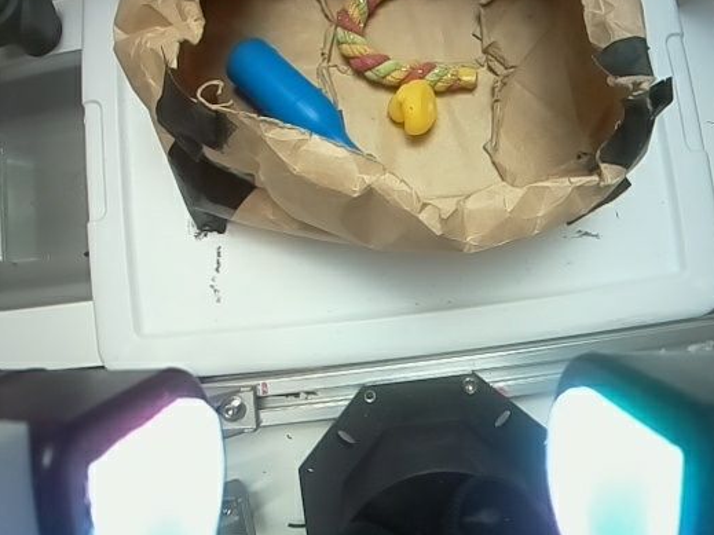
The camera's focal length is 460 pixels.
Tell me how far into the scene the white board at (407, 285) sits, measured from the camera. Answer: Approx. 302 mm.
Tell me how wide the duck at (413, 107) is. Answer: Approx. 31 mm.
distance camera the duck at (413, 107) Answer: Approx. 284 mm.
